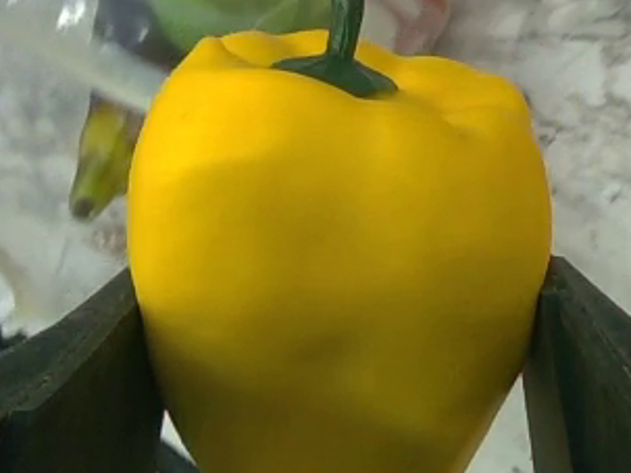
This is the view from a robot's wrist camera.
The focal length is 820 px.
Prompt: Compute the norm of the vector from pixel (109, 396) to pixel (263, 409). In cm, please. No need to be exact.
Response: Around 3cm.

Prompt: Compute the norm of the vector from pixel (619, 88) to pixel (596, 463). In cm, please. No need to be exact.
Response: Around 27cm.

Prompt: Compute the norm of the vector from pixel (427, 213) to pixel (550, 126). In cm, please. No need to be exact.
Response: Around 26cm.

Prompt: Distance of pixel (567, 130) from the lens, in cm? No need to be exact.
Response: Roughly 35cm from the viewpoint.

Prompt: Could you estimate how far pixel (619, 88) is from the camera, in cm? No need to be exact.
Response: That's 34cm.

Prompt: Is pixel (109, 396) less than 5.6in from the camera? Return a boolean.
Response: true

